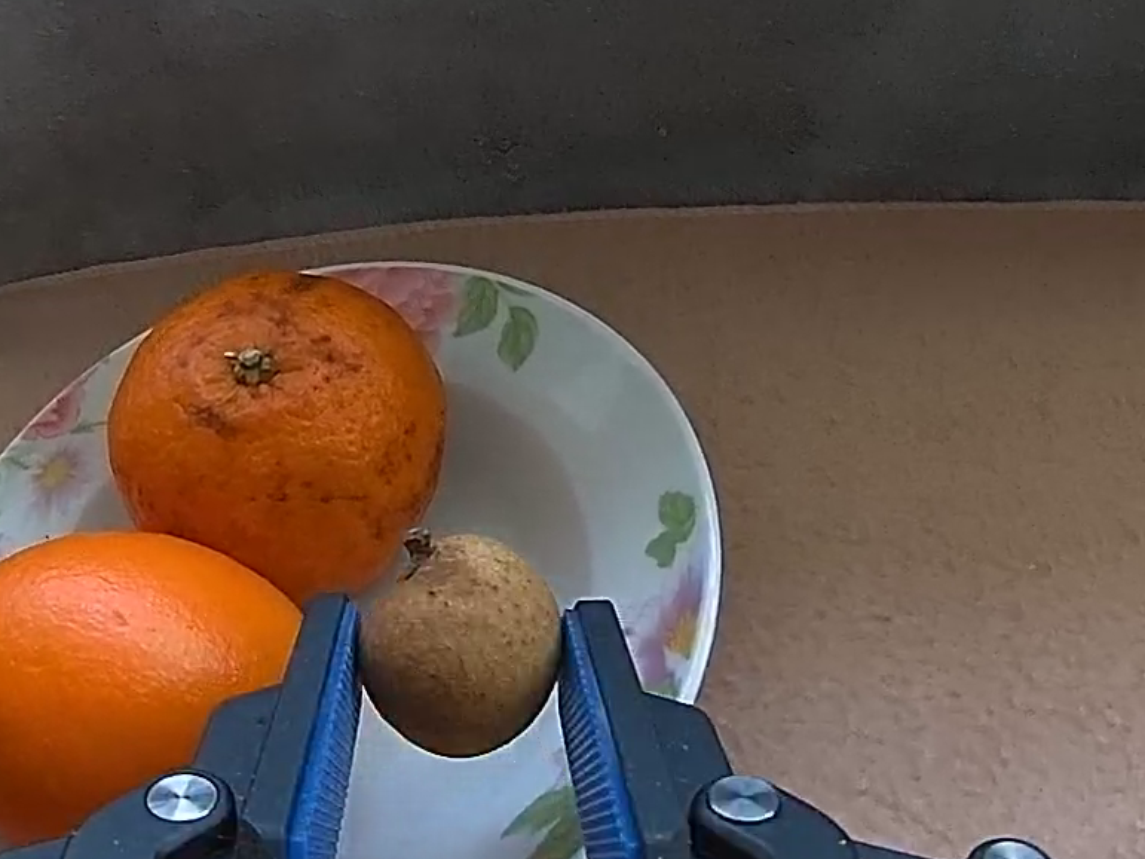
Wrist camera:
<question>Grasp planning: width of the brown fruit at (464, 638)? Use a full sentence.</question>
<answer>A grasp on the brown fruit at (464, 638) requires a jaw opening of about 2.5 centimeters.</answer>
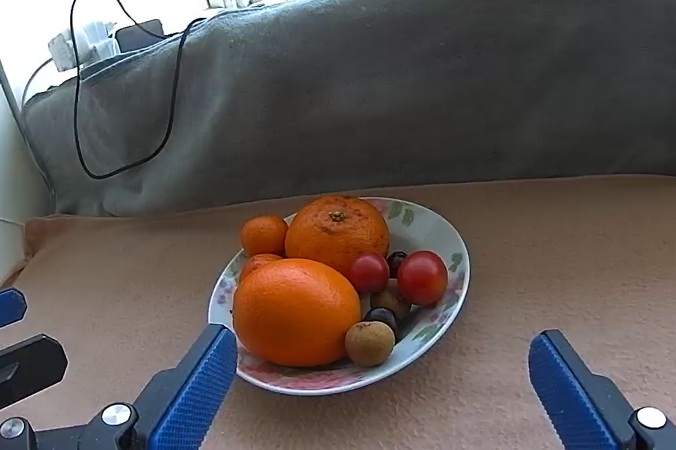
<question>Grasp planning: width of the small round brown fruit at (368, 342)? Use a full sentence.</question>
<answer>A grasp on the small round brown fruit at (368, 342) requires a jaw opening of about 2.6 centimeters.</answer>
